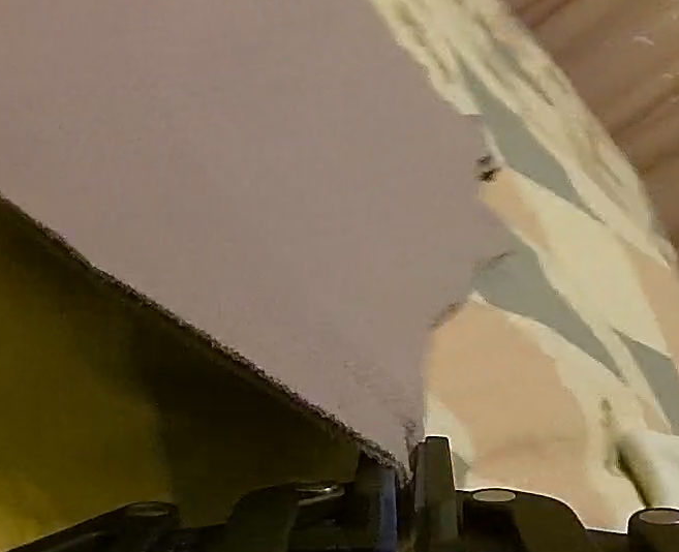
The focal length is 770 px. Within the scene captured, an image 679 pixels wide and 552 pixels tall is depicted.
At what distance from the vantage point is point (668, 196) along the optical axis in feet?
6.955

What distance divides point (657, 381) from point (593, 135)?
34.99 inches

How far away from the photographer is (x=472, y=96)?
605 mm

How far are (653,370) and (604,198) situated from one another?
23.5cm

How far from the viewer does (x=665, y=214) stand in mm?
2137

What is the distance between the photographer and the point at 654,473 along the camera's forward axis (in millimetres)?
369

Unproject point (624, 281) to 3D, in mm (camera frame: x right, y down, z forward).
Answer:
(249, 5, 639)

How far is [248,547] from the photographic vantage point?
0.079 m

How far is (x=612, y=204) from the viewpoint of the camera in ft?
2.526

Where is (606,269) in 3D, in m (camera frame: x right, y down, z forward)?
(0.225, -0.006, 0.623)

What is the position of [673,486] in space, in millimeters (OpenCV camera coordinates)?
(176, 113, 370)

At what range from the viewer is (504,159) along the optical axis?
0.588 meters

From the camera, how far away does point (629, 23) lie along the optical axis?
191.0cm

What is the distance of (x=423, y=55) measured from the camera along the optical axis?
553 millimetres

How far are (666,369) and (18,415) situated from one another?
1.933ft
